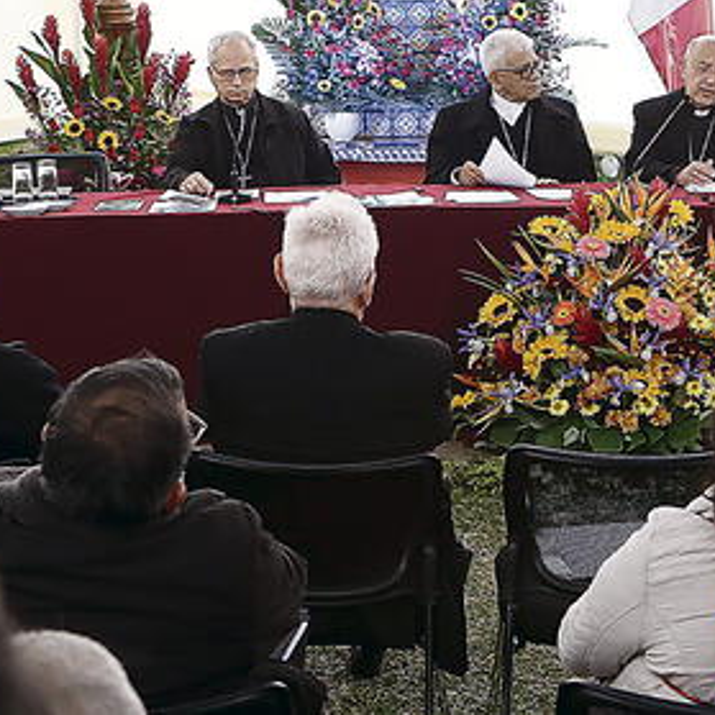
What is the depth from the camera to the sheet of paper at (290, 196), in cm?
529.3
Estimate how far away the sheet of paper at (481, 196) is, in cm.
524.8
